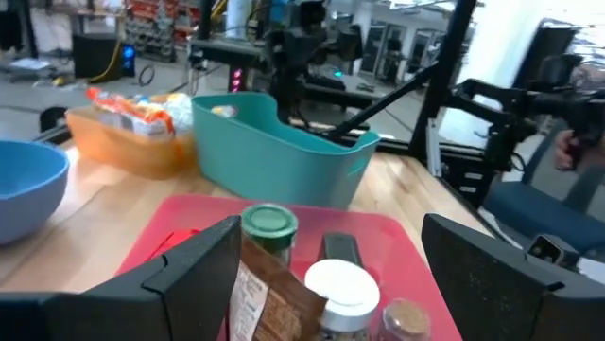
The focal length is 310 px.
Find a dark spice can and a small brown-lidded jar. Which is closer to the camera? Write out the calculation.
Dark spice can: at (339, 248), depth ≈ 25.3 cm
Small brown-lidded jar: at (406, 317), depth ≈ 23.0 cm
Depths: 23.0 < 25.3
Closer to the camera: small brown-lidded jar
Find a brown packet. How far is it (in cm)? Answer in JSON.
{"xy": [275, 302], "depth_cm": 16.3}
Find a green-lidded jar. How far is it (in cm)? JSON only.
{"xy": [269, 220], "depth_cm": 22.5}
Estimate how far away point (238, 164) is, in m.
0.422
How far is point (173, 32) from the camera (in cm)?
546.0
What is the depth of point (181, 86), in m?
4.657
